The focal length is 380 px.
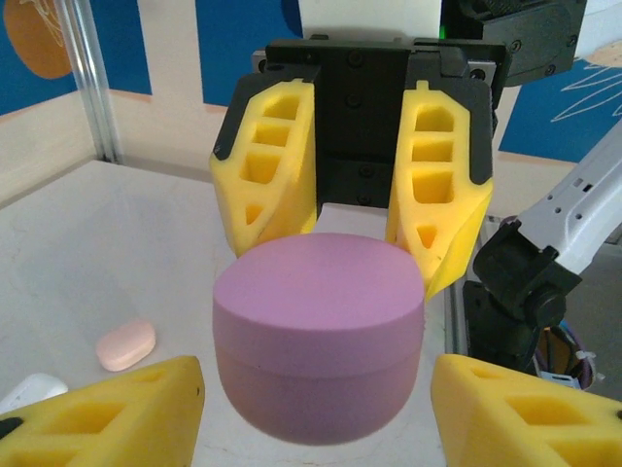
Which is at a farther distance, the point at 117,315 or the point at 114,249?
the point at 114,249

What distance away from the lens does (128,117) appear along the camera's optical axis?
794 mm

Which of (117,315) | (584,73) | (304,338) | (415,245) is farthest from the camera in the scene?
(584,73)

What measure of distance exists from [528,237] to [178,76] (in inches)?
25.73

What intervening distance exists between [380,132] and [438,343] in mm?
369

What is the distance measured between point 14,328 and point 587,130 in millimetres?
830

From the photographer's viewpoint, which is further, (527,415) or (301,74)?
(301,74)

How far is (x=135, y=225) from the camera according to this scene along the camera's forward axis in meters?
0.605

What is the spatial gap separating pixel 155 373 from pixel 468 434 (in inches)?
2.53

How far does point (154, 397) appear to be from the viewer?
0.229 feet

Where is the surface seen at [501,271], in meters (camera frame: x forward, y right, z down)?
(0.377, 0.188, 0.039)

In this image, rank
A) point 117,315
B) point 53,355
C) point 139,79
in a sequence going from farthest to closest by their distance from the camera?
1. point 139,79
2. point 117,315
3. point 53,355

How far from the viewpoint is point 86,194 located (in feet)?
2.208

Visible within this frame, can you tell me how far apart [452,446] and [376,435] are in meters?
0.315

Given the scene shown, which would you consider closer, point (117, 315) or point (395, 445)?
point (395, 445)

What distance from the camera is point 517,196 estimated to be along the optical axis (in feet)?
2.217

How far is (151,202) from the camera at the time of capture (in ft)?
2.176

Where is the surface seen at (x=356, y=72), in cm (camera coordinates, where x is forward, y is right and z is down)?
(13.6, 1.6, -5.7)

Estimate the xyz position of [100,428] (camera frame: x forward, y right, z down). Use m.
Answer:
(0.068, -0.038, 0.035)

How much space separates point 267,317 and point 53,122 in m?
0.834

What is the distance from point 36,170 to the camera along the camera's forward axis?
69.3 centimetres

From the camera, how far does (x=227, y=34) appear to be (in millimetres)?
655

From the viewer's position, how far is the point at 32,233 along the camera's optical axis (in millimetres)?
573
